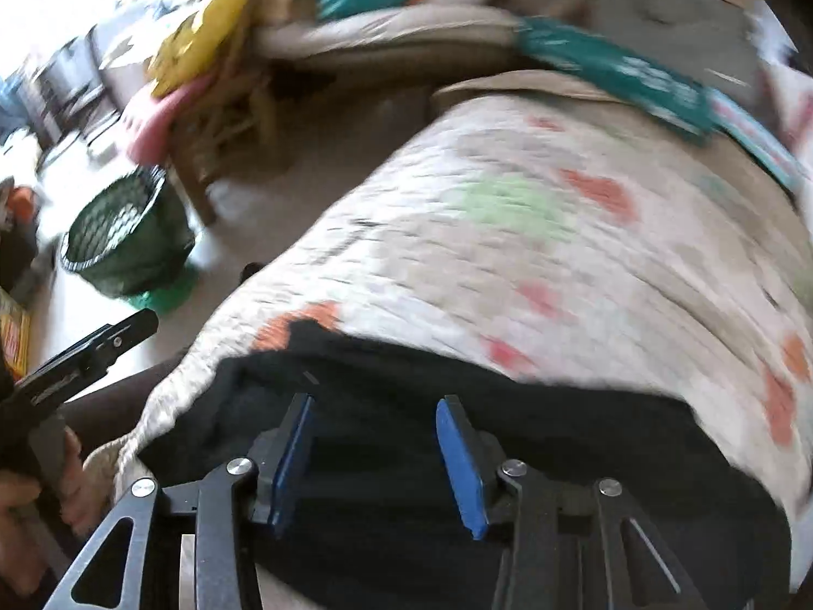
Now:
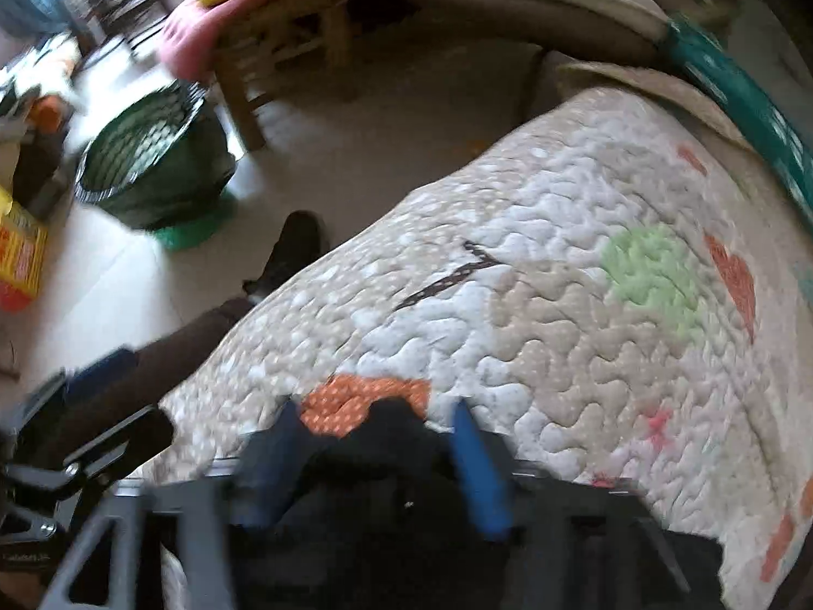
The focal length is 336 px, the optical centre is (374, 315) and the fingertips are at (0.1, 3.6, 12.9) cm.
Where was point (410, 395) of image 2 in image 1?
[325, 311]
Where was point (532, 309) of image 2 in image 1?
[403, 243]
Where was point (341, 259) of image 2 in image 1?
[278, 259]
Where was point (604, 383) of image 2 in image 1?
[476, 276]
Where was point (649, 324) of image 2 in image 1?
[510, 235]
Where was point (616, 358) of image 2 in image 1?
[483, 260]
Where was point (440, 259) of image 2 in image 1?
[340, 234]
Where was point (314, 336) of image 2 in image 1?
[260, 300]
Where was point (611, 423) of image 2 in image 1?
[490, 301]
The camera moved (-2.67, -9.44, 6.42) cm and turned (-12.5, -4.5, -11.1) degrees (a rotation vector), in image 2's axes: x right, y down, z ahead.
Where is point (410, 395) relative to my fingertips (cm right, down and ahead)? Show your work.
Match in image 1: (325, 311)
Lens distortion: small
Without the rotation = (325, 311) rotated by (12.5, 4.5, 11.1) degrees = (360, 230)
Disparity in y = 230 - 395 = -165 px
Pixels from centre = 230 - 315 = -85 px
Depth = (focal length * move down - pixels from centre * move ahead) / disparity = (336 * (-9.44) - (-85) * 6.42) / (-165) = (-3171.84 - (-545.7)) / (-165) = -2626.14 / (-165) = 15.9 cm
Right of the camera = (x - centre x) * depth / focal length = (410 - 374) * 15.9 / 336 = 1.7 cm
Down from the camera = (y - centre y) * depth / focal length = (395 - 315) * 15.9 / 336 = 3.8 cm
Offset = (right, down, depth) - fingertips = (1.7, 3.8, 15.9) - (0.1, 3.6, 12.9) = (1.6, 0.2, 3.0) cm
Would the fingertips close on that exact spot? no
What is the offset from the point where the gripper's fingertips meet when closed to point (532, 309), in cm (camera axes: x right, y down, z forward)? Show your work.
Match in image 1: (403, 243)
Lens distortion: small
Without the rotation = (403, 243) rotated by (12.5, 4.5, 11.1) degrees = (455, 171)
Disparity in y = 171 - 309 = -138 px
Pixels from centre = 171 - 315 = -144 px
Depth = (focal length * move down - pixels from centre * move ahead) / disparity = (336 * (-9.44) - (-144) * 6.42) / (-138) = (-3171.84 - (-924.48)) / (-138) = -2247.36 / (-138) = 16.3 cm
Right of the camera ~ 8.3 cm
Down from the camera ~ -0.3 cm
Offset = (right, down, depth) - fingertips = (8.3, -0.3, 16.3) - (0.1, 3.6, 12.9) = (8.2, -3.9, 3.4) cm
Would the fingertips close on that exact spot? no
